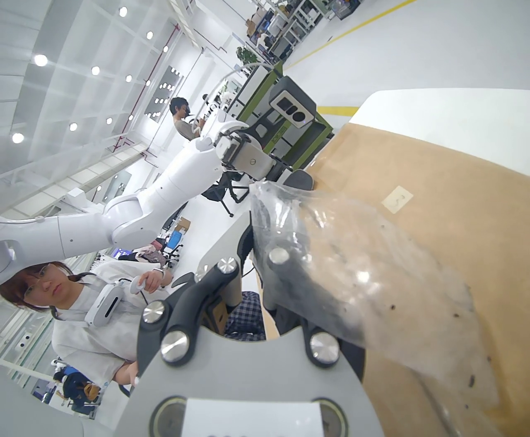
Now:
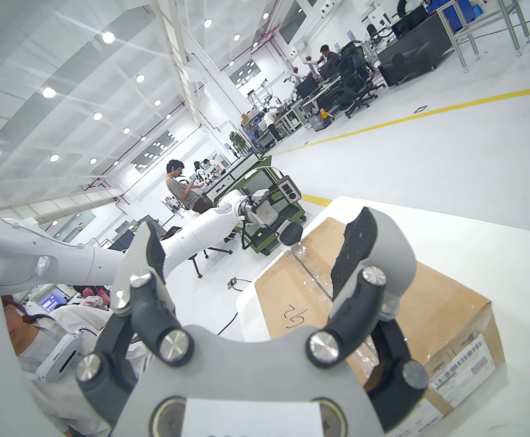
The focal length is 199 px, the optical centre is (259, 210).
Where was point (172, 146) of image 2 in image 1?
[179, 84]
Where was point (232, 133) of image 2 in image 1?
[239, 49]
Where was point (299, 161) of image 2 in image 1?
[324, 66]
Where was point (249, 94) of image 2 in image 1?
out of view
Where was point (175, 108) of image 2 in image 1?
[170, 36]
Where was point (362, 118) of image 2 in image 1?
out of view
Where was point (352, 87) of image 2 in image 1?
out of view
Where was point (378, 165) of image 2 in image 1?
[430, 48]
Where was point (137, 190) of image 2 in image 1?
[159, 141]
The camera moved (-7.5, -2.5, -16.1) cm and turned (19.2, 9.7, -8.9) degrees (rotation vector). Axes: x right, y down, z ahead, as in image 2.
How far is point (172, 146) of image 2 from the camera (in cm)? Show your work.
In image 1: (179, 84)
Lens distortion: small
Corrected for the turn = (179, 84) rotated by (-19.2, -9.7, 8.9) degrees = (167, 146)
Shift in x = 167 - 172 = -5 px, too small to triangulate
Estimated depth ~ 608.8 cm
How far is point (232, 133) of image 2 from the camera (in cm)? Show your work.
In image 1: (239, 49)
Lens distortion: too large to triangulate
Estimated depth ~ 607.5 cm
